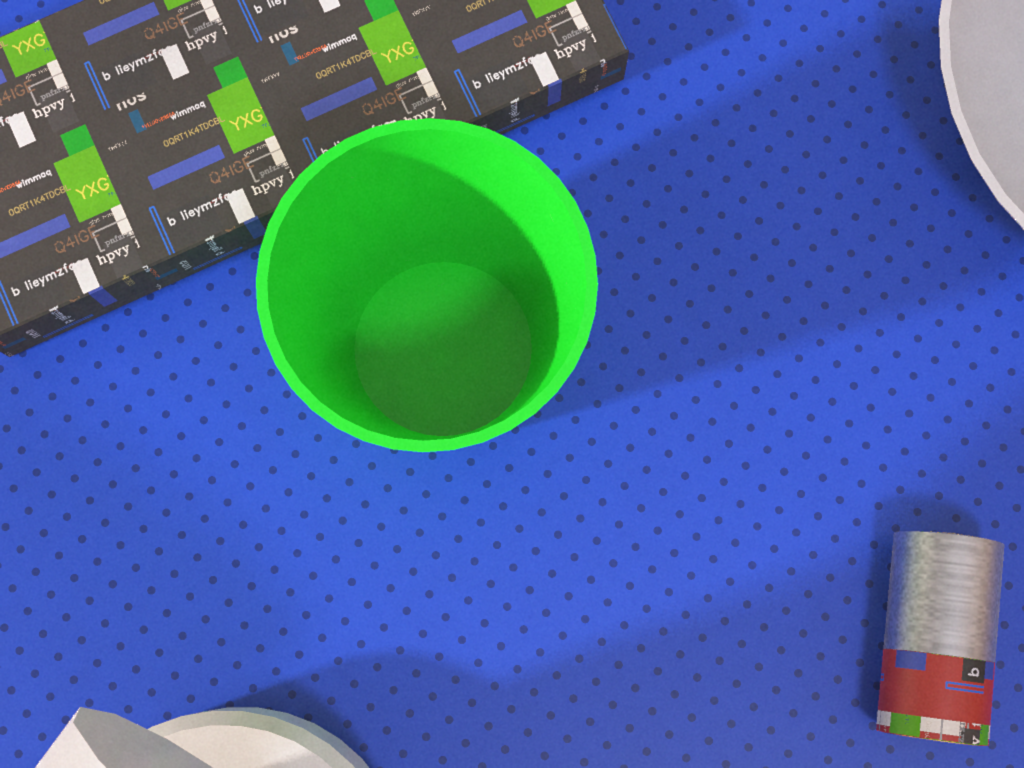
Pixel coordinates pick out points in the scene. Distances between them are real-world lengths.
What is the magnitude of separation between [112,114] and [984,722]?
12.83 inches

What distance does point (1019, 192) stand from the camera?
49.4 cm

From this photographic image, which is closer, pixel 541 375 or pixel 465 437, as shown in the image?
pixel 465 437

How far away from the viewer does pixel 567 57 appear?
0.497m

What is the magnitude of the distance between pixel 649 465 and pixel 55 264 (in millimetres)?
197

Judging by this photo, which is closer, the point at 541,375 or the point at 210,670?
the point at 541,375

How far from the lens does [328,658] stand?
49.3 cm

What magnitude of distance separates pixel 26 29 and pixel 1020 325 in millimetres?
335

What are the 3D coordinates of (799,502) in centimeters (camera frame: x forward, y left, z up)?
(50.1, -9.2, -3.8)

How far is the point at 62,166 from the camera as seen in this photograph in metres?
0.492

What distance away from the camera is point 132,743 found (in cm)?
33.4

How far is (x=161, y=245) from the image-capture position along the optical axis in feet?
1.599

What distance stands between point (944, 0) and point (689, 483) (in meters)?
0.168

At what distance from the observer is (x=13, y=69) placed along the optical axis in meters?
0.497

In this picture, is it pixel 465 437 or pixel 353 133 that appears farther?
pixel 353 133

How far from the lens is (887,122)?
521 mm

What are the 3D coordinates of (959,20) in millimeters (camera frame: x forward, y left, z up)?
(489, -140, 114)

